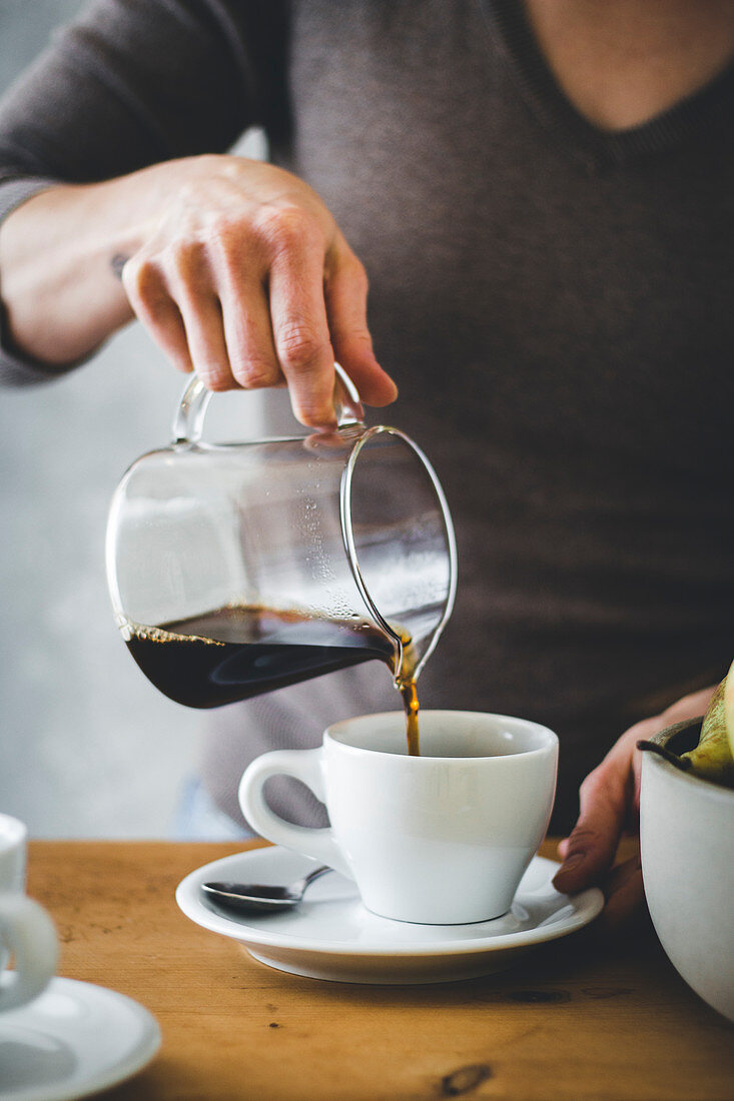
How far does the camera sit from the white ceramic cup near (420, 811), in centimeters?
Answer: 52.3 cm
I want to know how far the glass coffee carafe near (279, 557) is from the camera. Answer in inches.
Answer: 22.0 in
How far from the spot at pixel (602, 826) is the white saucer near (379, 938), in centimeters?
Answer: 10.4 cm
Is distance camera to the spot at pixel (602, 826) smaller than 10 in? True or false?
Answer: false
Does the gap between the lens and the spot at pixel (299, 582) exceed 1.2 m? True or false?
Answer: false
